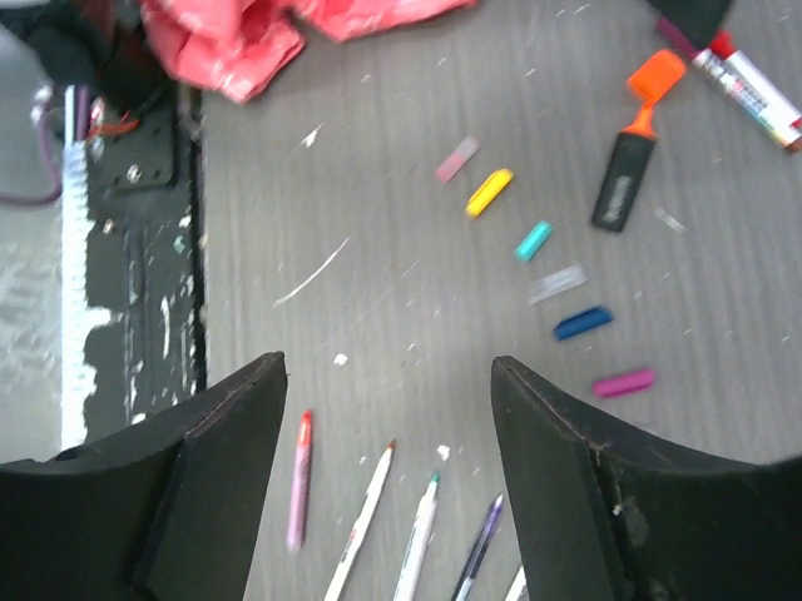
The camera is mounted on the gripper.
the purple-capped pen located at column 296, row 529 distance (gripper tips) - 280 mm
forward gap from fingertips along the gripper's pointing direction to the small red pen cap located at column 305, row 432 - 88 mm
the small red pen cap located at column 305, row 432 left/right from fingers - Left 67 mm
